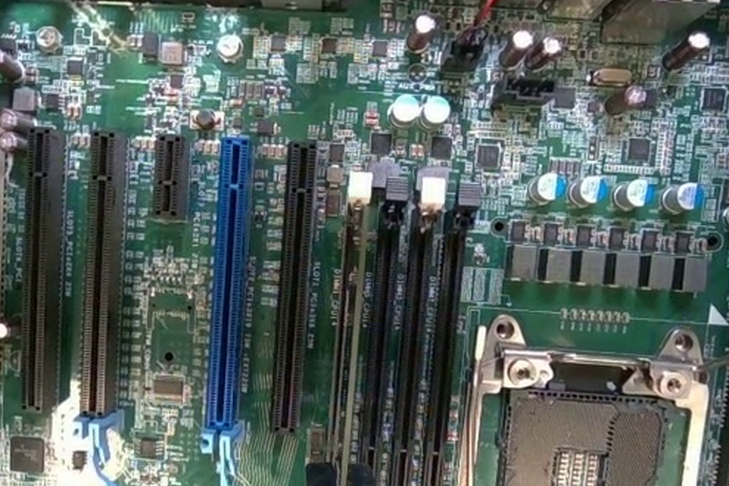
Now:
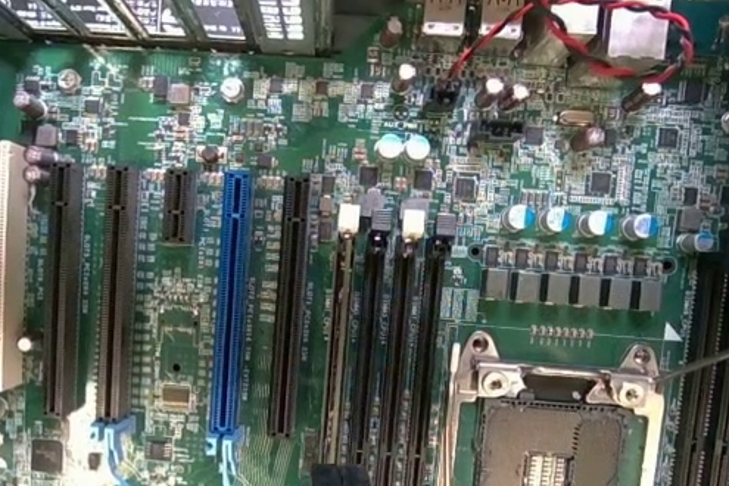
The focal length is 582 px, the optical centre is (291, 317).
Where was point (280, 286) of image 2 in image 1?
[283, 266]
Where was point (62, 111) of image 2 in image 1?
[42, 72]
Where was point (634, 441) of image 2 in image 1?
[675, 436]
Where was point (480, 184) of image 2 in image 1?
[505, 152]
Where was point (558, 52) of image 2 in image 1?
[594, 1]
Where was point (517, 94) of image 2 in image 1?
[548, 49]
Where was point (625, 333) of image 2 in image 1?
[665, 317]
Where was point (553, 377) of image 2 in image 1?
[585, 366]
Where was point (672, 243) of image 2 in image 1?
[718, 217]
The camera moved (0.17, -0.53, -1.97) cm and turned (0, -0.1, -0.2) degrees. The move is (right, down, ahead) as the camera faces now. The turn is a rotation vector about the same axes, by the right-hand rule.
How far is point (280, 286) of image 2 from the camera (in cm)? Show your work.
Same point in image 1: (283, 266)
Lens distortion: small
Corrected for the turn = (283, 266) rotated by (0, 0.1, 0.2) degrees = (284, 266)
Disparity in y = 266 − 286 = -20 px
Pixels from centre = 266 − 317 = -51 px
Depth = (focal length × move down − pixels from centre × move ahead) ÷ disparity = (582 × (-0.53) − (-51) × (-1.97)) ÷ (-20) = (-308.46 − 100.47) ÷ (-20) = -408.93 ÷ (-20) = 20.4 cm
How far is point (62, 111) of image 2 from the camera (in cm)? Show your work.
Same point in image 1: (42, 72)
Lens distortion: small
Corrected for the turn = (42, 72) rotated by (0, 0.1, 0.2) degrees = (44, 71)
Disparity in y = 71 − 111 = -40 px
Pixels from centre = 71 − 317 = -246 px
Depth = (focal length × move down − pixels from centre × move ahead) ÷ disparity = (582 × (-0.53) − (-246) × (-1.97)) ÷ (-40) = (-308.46 − 484.62) ÷ (-40) = -793.08 ÷ (-40) = 19.8 cm
